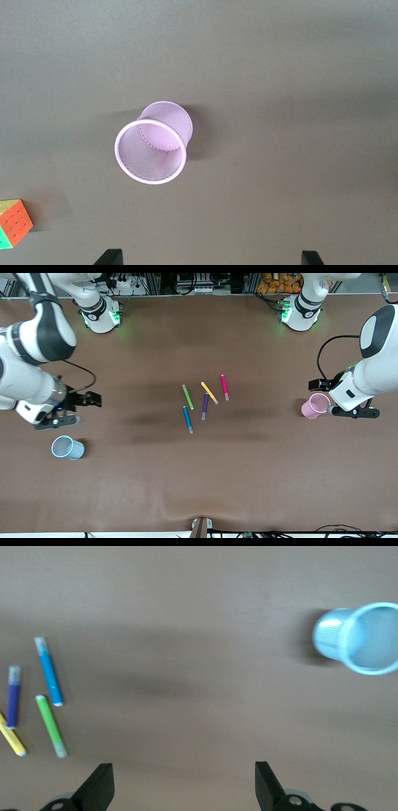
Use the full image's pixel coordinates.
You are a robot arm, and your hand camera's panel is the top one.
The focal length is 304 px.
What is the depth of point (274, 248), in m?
0.571
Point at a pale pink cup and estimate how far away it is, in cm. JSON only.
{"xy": [171, 121], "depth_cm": 39.3}
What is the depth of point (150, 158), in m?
0.447
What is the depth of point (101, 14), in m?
0.401
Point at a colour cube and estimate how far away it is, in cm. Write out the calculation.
Location: (3, 224)
Opposite edges: (3, 200), (7, 249)
Size in the image = √((7 - 3)² + (249 - 200)²) = 49 px
Physical size ≈ 8.5 cm
Distance = focal length × physical size / size in the image = 304 × 8.5 / 49 = 52.7 cm
